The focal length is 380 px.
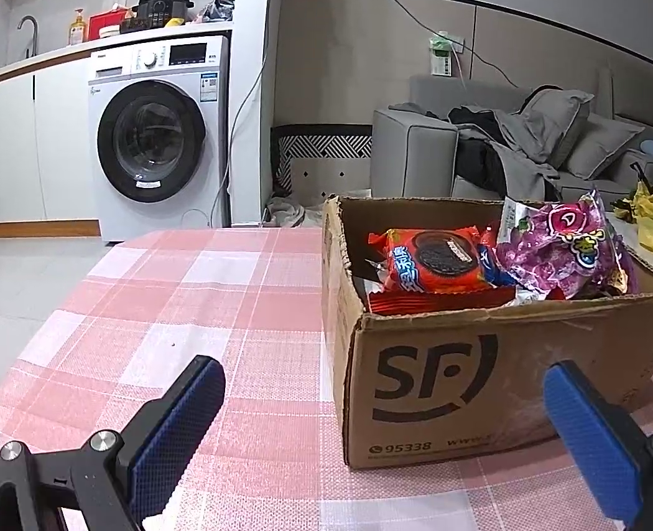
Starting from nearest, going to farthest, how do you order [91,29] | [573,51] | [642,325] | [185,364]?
[642,325] → [185,364] → [91,29] → [573,51]

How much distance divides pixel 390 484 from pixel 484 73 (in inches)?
103.92

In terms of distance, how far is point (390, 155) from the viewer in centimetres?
171.4

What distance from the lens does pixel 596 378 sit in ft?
0.638

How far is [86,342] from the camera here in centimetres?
32.1

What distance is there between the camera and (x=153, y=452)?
7.6 cm

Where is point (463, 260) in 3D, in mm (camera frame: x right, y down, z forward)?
(84, -3, 227)

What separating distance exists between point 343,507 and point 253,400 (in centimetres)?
11.1

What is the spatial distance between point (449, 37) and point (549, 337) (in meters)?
2.522

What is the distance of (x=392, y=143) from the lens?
1672mm

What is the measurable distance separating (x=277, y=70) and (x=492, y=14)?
4.882 ft

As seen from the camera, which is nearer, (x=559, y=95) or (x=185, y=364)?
(x=185, y=364)

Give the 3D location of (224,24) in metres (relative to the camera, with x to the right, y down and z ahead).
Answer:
(-0.501, -1.064, 1.464)

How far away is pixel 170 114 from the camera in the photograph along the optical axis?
5.393ft

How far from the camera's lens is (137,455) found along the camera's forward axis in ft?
0.234

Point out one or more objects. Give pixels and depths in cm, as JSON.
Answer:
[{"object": "pink checked worktop", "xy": [245, 295], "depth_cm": 41.9}]

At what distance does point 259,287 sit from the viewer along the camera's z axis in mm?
435

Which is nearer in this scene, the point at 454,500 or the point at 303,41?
the point at 454,500
